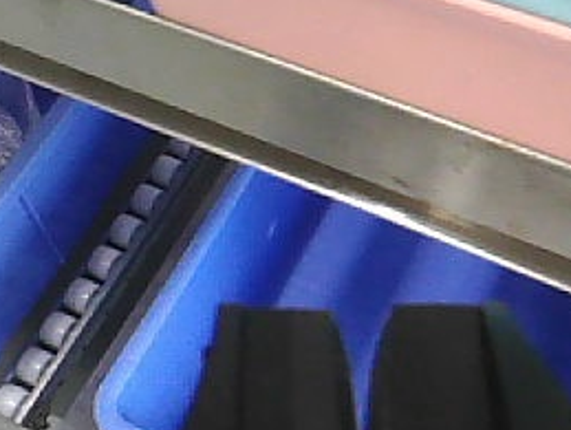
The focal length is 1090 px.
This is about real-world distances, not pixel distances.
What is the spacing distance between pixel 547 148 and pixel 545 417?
30.8 centimetres

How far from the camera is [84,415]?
94.1cm

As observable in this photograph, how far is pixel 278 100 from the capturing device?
1.446ft

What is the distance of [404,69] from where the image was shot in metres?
0.39

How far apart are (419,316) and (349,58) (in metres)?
0.30

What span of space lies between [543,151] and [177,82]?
6.48 inches

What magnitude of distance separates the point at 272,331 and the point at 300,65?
0.32 metres

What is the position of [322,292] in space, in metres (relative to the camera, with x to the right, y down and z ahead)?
(0.030, 0.062, 0.897)

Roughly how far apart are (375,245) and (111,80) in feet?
1.47

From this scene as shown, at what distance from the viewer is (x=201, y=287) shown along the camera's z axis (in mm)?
814

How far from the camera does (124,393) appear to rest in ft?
2.61

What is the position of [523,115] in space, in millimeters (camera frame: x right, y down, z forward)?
(83, -34, 377)

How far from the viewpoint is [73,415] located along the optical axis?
94.6 centimetres

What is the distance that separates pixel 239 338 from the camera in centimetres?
10.9

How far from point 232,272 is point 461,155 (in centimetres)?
45.2

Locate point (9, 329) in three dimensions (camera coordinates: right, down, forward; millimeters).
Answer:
(-222, 91, 923)

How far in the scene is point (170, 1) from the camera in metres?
0.42

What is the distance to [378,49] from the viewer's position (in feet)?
1.26
